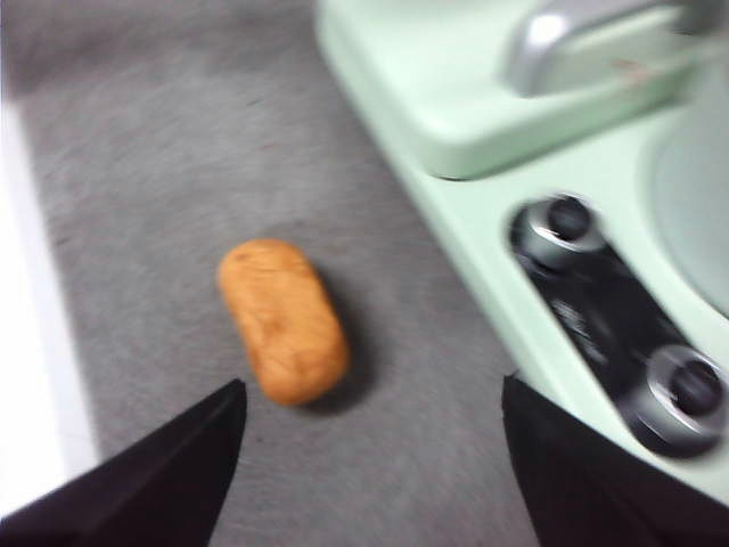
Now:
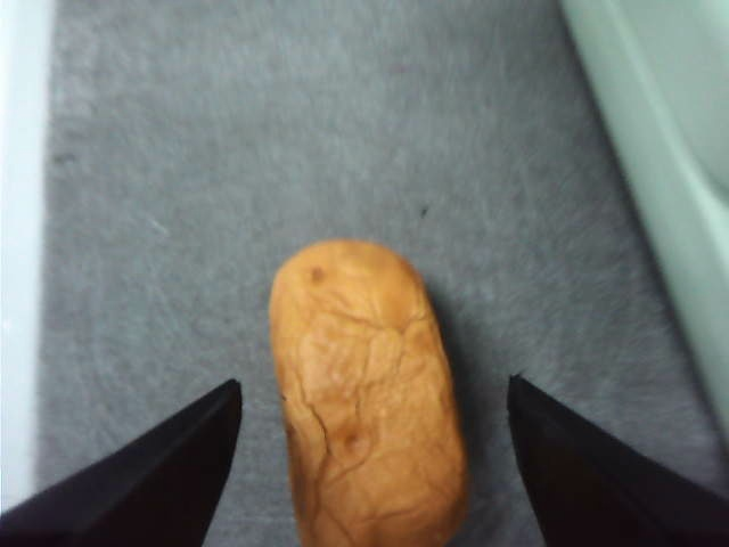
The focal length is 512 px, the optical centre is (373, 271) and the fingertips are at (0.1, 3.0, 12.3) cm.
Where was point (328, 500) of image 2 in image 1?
[271, 353]
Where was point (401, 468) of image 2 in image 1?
[304, 331]
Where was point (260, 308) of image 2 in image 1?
[214, 299]
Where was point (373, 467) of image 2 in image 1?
[289, 333]
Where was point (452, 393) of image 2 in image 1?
[325, 294]
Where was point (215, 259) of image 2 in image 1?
[179, 277]
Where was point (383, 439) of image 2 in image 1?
[291, 319]
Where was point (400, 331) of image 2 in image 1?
[289, 269]
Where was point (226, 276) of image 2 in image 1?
[188, 285]
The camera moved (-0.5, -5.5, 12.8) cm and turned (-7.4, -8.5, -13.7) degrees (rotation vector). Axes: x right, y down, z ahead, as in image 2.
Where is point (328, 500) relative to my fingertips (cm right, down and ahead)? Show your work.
Match in image 1: (271, 353)
Lens distortion: small
Without the rotation = (271, 353) rotated by (7.4, 8.5, 13.7) degrees = (340, 269)
Parallax in y = 269 - 500 = -231 px
Pixels from centre = 269 - 271 = -2 px
Depth = (focal length · move down - pixels from centre · move ahead) / parallax = (512 · (-5.5) - (-2) · 12.8) / (-231) = (-2816 - (-25.6)) / (-231) = -2790.4 / (-231) = 12.1 cm
Right of the camera = (x - centre x) · depth / focal length = (328 - 373) · 12.1 / 512 = -1.1 cm
Down from the camera = (y - centre y) · depth / focal length = (500 - 271) · 12.1 / 512 = 5.4 cm
From the fingertips = (right, down, depth) - fingertips = (-1.1, 5.4, 12.1) - (0.1, 3.0, 12.3) = (-1.2, 2.4, -0.2) cm
Between the fingers? no
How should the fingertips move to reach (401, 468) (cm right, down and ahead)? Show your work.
Match in image 1: (304, 331)
Lens distortion: small
Without the rotation = (304, 331) rotated by (7.4, 8.5, 13.7) degrees = (376, 256)
Parallax in y = 256 - 468 = -212 px
Pixels from centre = 256 - 271 = -15 px
Depth = (focal length · move down - pixels from centre · move ahead) / parallax = (512 · (-5.5) - (-15) · 12.8) / (-212) = (-2816 - (-192)) / (-212) = -2624 / (-212) = 12.4 cm
Right of the camera = (x - centre x) · depth / focal length = (401 - 373) · 12.4 / 512 = 0.7 cm
Down from the camera = (y - centre y) · depth / focal length = (468 - 271) · 12.4 / 512 = 4.8 cm
From the fingertips = (right, down, depth) - fingertips = (0.7, 4.8, 12.4) - (0.1, 3.0, 12.3) = (0.6, 1.8, 0.1) cm
Between the fingers? maybe
